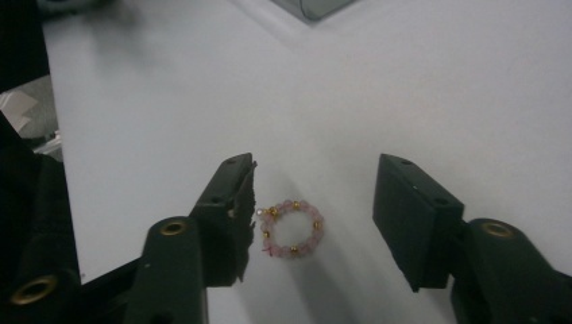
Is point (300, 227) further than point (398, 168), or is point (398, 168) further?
point (300, 227)

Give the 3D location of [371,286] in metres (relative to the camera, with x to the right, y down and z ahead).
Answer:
(0.034, 0.049, 0.115)

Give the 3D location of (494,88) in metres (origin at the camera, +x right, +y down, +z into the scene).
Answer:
(0.115, -0.040, 0.159)

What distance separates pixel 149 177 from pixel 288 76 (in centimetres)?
10.5

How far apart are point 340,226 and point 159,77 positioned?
0.168 meters

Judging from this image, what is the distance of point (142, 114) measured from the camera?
19.3cm

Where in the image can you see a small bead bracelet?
[290, 228]

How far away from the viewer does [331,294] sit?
11.5 cm

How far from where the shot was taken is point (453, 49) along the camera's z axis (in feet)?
0.596

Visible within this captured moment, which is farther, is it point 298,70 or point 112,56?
point 112,56

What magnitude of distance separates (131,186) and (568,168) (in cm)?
21.3

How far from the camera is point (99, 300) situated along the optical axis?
59mm

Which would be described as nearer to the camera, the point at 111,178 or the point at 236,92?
the point at 111,178

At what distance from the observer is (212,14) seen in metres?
0.250

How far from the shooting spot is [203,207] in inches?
2.80

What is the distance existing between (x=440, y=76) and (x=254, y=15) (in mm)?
151

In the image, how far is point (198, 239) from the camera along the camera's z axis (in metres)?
0.064

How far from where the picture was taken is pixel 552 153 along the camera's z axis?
0.134m
